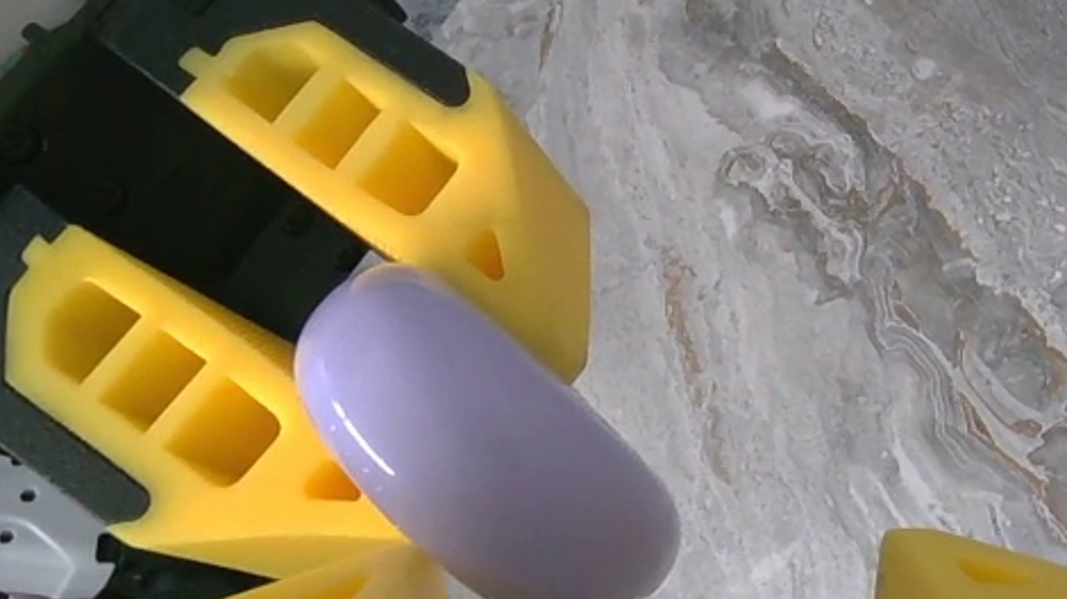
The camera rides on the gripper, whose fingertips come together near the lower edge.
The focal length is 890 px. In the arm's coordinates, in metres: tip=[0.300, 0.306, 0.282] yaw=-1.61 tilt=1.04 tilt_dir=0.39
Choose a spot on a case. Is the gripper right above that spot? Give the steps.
Case: pixel (489, 445)
Where the gripper would land: (660, 576)
Offset right in the picture ≈ -0.005 m
Offset up in the picture ≈ 0.011 m
Picture right, in the arm's axes = (cos(yaw), sin(yaw)) = (cos(-1.61), sin(-1.61)) = (-0.039, -0.999)
Picture up, in the arm's axes = (-sin(yaw), cos(yaw)) = (0.999, -0.039)
Move = offset right × picture right + offset up × picture up = -0.005 × (-0.039, -0.999) + 0.011 × (0.999, -0.039) = (0.011, 0.005) m
Goal = tip + move = (0.300, 0.306) + (0.011, 0.005) = (0.311, 0.311) m
Length of the move = √(0.011² + 0.005²) = 0.012 m
Lined up (within 0.02 m)? 0.012 < 0.02, so yes
